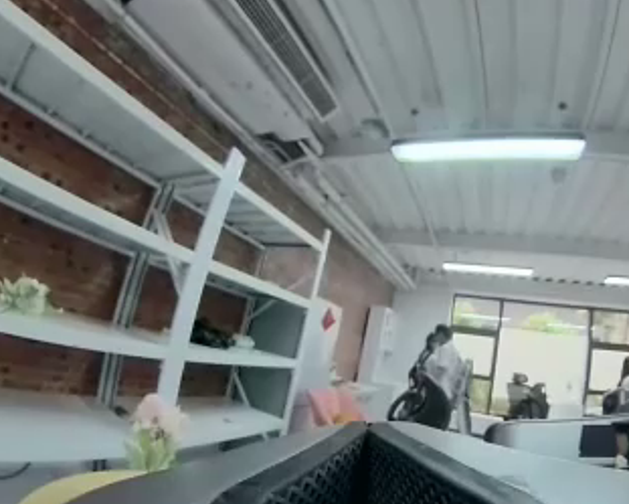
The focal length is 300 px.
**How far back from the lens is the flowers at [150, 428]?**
roughly 0.5 meters

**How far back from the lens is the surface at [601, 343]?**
roughly 3.9 meters

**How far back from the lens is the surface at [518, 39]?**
roughly 1.3 meters

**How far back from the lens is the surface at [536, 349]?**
roughly 4.5 meters

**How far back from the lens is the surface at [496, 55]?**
roughly 1.4 meters

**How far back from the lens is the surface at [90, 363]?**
roughly 1.5 meters

